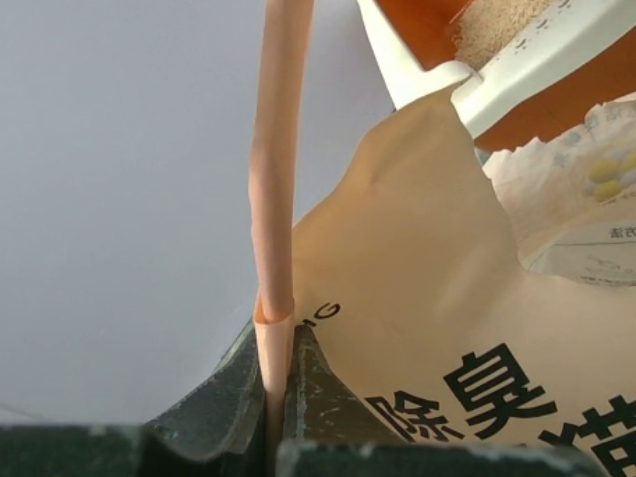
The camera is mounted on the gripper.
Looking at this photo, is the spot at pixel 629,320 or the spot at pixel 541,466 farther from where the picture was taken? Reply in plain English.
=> The spot at pixel 629,320 is more distant.
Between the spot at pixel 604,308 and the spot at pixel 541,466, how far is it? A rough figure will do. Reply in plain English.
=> ~13 cm
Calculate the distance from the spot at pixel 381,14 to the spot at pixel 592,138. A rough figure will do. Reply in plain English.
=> My estimate is 29 cm.
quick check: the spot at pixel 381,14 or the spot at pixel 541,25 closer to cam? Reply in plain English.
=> I'd say the spot at pixel 541,25.
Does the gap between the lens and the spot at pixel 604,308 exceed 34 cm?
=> nope
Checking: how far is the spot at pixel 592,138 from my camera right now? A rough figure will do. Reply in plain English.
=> Roughly 18 cm from the viewpoint.
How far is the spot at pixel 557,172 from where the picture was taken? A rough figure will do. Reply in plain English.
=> Close to 19 cm.
